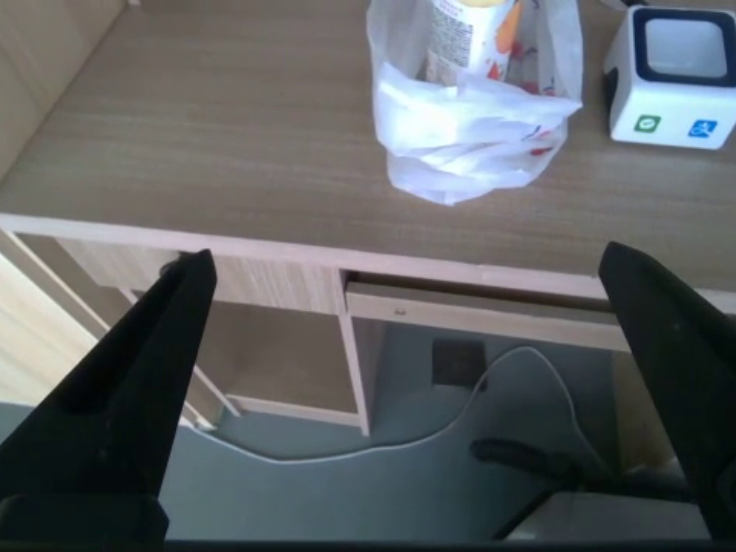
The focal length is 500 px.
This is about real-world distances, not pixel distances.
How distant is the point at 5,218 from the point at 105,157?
101mm

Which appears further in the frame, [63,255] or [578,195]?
[63,255]

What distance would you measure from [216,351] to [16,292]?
1.261 ft

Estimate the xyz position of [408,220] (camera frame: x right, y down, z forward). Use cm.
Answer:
(3.4, -4.5, 41.7)

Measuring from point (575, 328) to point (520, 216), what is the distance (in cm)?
15.1

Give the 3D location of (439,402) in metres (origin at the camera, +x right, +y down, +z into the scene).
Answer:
(0.147, 0.262, 1.033)

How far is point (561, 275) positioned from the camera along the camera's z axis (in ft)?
1.266

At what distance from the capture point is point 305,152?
0.463m

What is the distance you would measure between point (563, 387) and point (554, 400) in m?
0.038

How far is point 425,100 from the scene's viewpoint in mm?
358

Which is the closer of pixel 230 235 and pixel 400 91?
pixel 400 91

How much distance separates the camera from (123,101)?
510 mm

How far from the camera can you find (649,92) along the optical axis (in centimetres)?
41.9

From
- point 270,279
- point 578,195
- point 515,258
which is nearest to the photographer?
point 515,258

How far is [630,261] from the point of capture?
118 mm

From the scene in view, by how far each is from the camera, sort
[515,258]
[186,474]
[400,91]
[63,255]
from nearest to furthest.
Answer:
[400,91], [515,258], [63,255], [186,474]

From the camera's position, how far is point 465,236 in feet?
1.335

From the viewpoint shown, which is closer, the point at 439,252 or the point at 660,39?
the point at 439,252

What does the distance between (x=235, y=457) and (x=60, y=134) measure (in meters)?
0.713

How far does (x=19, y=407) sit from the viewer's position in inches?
44.49

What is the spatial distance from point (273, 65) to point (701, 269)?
0.443 meters

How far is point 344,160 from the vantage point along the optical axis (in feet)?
1.494

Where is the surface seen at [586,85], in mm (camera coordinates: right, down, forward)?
(217, -190, 506)
